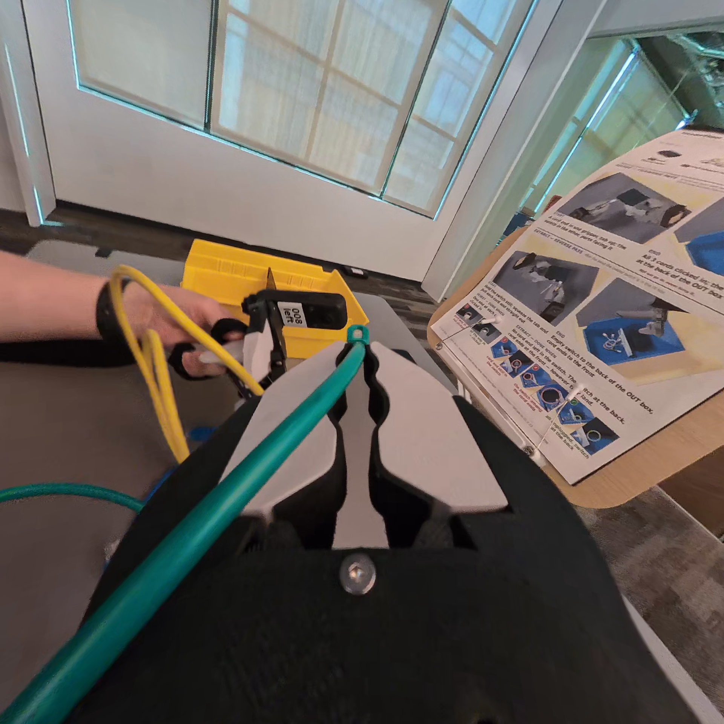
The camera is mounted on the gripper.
Determine whether the point at (152, 713) or the point at (497, 243) is closer to the camera.
Answer: the point at (152, 713)
In this picture, how far from the camera is the point at (721, 34), in cm? A rough figure will do. Spell it out.
Answer: two hundred thirty-one centimetres
how far between the point at (185, 345) and the point at (294, 464)
Report lengths in cm. A rough figure will do. Spell it out.
Answer: thirty-one centimetres
What depth does the camera see the point at (185, 345) at, in cm? A rough figure will do. Spell it out.
Answer: thirty-two centimetres
I'd like the distance from the camera to the point at (502, 188). Report lengths in cm. A rough figure will do. Spell it out.
Answer: two hundred ninety-two centimetres
Between the point at (294, 464) and the point at (125, 402), which is further from where the shot was taken?
Answer: the point at (125, 402)
Kindly provide the distance between the point at (502, 188) and the point at (497, 243). Report lengths in cm. A rough figure will do. Spell it out.
Answer: fifty-eight centimetres
What is the Euclidean distance between the point at (721, 34) and the point at (125, 402), in cm? A rough figure will do. Spell it out.
Answer: four hundred forty centimetres
